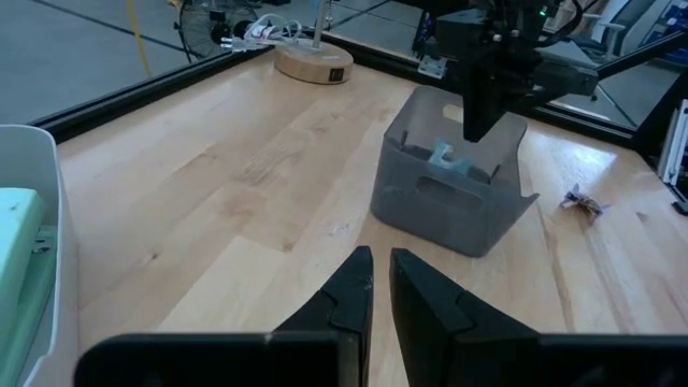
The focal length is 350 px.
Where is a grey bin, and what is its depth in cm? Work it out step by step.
Pixel: (457, 209)
Opposite edges: (382, 148), (535, 200)
Apparent span = √((535 − 382)² + (200 − 148)²) = 162 px
Actual span ≈ 13.0 cm
Distance from the camera = focal length × actual span ÷ apparent span = 350 × 13.0 ÷ 162 = 28.1 cm
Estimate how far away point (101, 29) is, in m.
2.924
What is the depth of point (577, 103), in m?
0.740
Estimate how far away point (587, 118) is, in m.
0.686
